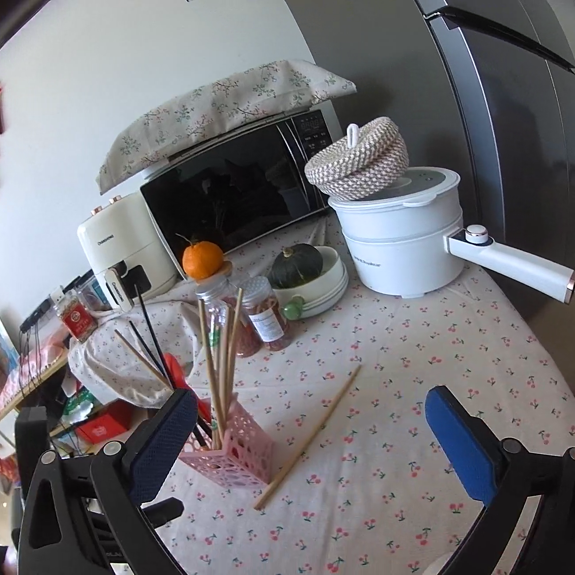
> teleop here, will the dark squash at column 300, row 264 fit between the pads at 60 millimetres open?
No.
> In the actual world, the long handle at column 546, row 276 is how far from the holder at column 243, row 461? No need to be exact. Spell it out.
Three hundred ninety-nine millimetres.
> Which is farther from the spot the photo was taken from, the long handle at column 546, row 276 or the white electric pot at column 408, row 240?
The white electric pot.
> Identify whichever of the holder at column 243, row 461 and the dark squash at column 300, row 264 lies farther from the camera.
The dark squash.
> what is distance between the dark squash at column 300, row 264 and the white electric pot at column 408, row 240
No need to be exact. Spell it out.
One hundred ninety-five millimetres.
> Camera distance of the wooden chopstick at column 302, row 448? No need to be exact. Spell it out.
Two hundred ninety-nine millimetres.
